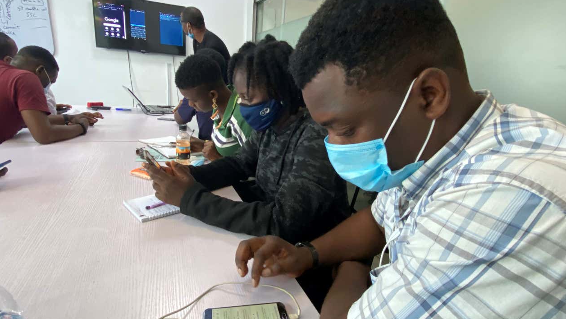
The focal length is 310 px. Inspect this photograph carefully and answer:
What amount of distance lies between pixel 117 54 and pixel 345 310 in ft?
14.7

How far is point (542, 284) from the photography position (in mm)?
358

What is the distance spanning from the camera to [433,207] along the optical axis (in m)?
0.45

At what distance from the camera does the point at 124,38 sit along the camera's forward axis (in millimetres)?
3943

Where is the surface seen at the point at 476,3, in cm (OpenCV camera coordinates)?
(83, -66, 132)

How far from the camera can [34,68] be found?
7.14 ft

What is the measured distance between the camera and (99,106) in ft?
10.6

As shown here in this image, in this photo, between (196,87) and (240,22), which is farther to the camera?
(240,22)

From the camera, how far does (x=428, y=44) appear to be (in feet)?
1.67

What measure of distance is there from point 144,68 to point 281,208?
4.03 meters

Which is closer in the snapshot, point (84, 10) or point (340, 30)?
point (340, 30)

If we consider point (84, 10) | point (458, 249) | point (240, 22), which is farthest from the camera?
point (240, 22)

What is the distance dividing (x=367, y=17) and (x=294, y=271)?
1.78ft

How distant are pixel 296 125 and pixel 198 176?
442mm

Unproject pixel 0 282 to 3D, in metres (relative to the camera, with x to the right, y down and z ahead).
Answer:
(-0.56, 0.24, 0.62)

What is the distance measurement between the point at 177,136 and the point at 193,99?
0.25 meters

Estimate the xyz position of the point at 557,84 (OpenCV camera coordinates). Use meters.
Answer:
(0.93, -0.25, 1.06)

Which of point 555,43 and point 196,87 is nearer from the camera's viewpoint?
point 555,43

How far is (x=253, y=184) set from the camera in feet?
4.89

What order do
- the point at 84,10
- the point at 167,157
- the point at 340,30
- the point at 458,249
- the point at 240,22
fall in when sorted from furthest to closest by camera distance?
the point at 240,22
the point at 84,10
the point at 167,157
the point at 340,30
the point at 458,249

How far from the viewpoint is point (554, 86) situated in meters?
1.06

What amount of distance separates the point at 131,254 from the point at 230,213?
0.27m

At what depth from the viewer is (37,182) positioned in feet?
3.70
